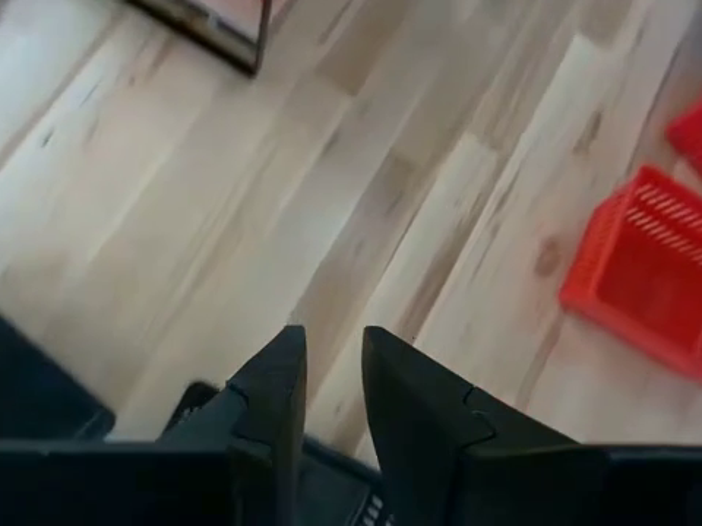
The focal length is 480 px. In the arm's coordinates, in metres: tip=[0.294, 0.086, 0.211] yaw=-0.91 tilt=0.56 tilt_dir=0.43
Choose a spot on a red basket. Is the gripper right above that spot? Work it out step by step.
Red basket: pixel (664, 282)
Where the gripper would land: (269, 356)
Offset right in the image ≈ 0.325 m
Offset up in the image ≈ 0.060 m
Image right, in the arm's axes = (cos(yaw), sin(yaw)) = (cos(-0.91), sin(-0.91)) = (0.614, -0.790)
Image up, in the arm's axes = (-sin(yaw), cos(yaw)) = (0.790, 0.614)
Move = offset right · image right + offset up · image up = 0.325 · (0.614, -0.790) + 0.060 · (0.790, 0.614) = (0.247, -0.220) m
New position = tip + move = (0.294, 0.086) + (0.247, -0.220) = (0.541, -0.134) m
Distance to move = √(0.247² + (-0.220)²) = 0.331 m
Lined up (within 0.02 m)? 0.331 ≥ 0.02, so no
